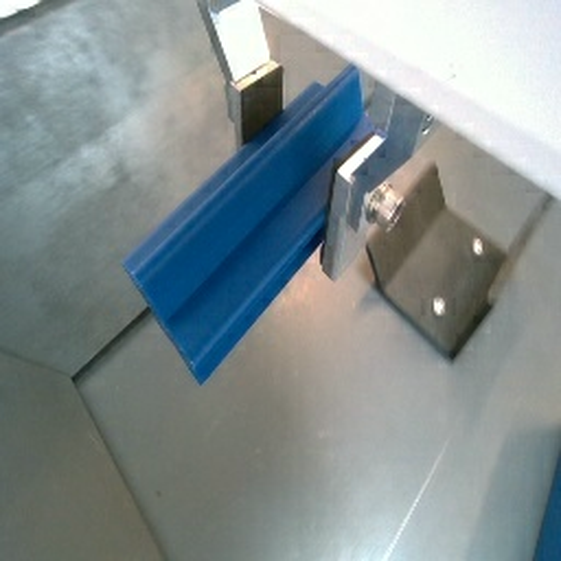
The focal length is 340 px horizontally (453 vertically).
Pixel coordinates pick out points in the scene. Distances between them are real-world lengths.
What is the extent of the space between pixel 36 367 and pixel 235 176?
243 millimetres

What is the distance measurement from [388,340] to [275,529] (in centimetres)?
15.6

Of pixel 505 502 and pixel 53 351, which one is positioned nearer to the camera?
pixel 505 502

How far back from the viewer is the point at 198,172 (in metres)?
0.344

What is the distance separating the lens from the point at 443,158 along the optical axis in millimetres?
419

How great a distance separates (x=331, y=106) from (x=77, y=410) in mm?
260

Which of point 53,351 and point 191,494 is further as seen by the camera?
point 53,351

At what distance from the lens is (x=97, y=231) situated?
300mm

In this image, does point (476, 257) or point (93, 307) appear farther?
point (476, 257)

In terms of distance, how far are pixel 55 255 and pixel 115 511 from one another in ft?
0.532

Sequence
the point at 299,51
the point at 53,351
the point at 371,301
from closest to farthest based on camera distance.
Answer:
the point at 53,351, the point at 371,301, the point at 299,51

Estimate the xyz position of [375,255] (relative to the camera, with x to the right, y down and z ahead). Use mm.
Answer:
(95, -19, 321)

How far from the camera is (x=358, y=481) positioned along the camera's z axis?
0.264m

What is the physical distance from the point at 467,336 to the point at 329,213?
0.214 meters

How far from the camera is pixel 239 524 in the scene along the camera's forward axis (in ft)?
0.827

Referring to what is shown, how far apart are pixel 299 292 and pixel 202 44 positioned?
0.211 m

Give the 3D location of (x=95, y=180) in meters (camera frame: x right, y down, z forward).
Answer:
(-0.156, -0.067, 0.298)

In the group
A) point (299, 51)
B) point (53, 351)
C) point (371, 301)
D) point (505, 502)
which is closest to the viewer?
point (505, 502)

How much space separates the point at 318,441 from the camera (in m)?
0.278

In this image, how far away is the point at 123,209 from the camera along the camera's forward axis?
12.21 inches

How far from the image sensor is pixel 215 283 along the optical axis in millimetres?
126

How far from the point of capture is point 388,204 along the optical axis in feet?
0.371

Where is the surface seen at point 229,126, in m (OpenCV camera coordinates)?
(-0.047, -0.123, 0.359)
